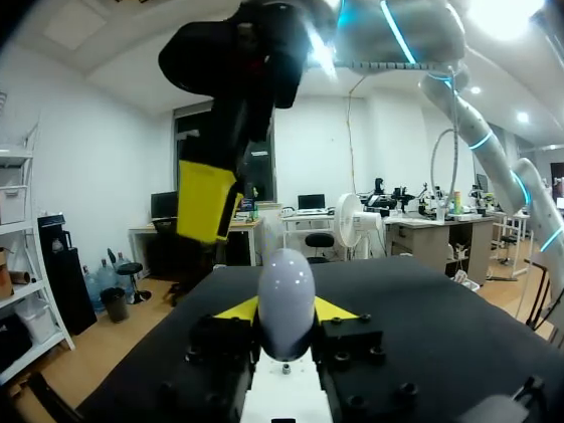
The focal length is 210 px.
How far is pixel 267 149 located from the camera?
2.928 metres

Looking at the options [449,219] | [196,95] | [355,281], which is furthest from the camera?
[196,95]

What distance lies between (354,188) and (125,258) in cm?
303.2

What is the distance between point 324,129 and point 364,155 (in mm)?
667

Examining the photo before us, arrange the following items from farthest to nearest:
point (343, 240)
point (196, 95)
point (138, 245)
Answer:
point (196, 95)
point (138, 245)
point (343, 240)

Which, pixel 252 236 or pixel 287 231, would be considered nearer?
pixel 252 236

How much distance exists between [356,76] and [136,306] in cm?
367.2

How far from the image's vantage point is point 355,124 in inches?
106.89

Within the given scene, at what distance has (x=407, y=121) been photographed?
240.0 centimetres

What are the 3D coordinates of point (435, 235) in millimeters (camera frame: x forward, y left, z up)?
(1245, -1125, -167)

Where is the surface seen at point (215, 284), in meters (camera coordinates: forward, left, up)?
(0.530, 0.181, -0.198)

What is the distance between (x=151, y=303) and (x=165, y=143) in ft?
8.052

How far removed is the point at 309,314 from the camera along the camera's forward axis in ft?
0.273

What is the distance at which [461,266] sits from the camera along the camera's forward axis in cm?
126.8

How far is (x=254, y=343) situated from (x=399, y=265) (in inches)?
24.44

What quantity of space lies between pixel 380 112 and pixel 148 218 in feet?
11.604

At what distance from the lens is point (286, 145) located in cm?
281.9

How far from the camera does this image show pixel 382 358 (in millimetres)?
58

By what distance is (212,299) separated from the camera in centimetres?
44.0

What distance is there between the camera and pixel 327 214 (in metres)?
2.238

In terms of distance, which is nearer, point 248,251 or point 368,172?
point 248,251

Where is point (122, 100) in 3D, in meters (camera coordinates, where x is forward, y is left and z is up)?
(1.888, 2.088, 1.467)

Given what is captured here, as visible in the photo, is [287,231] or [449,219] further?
[287,231]
